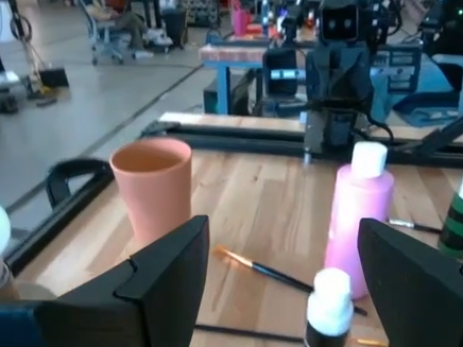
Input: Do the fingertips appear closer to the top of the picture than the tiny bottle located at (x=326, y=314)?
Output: Yes.
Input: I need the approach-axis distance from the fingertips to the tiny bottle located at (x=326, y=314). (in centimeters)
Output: The approach depth from the fingertips to the tiny bottle located at (x=326, y=314) is about 10.1 centimeters.
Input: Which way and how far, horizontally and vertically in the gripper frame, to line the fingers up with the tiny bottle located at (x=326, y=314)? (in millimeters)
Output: To line the gripper up with the tiny bottle located at (x=326, y=314) in its own frame, it should move 41 millimeters to the right and 120 millimeters down.
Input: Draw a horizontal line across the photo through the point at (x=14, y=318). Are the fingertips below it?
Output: No.
